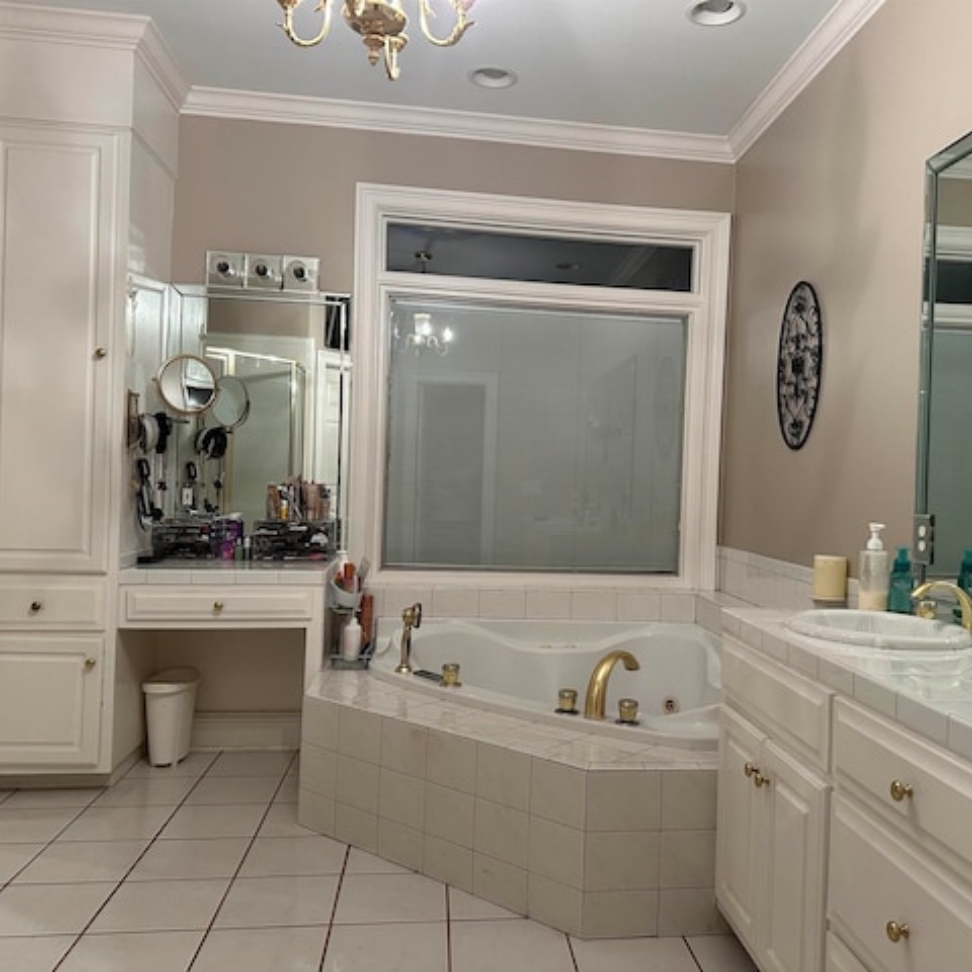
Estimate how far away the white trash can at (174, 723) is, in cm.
334.6
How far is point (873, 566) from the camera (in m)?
2.271
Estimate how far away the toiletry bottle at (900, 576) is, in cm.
223.5
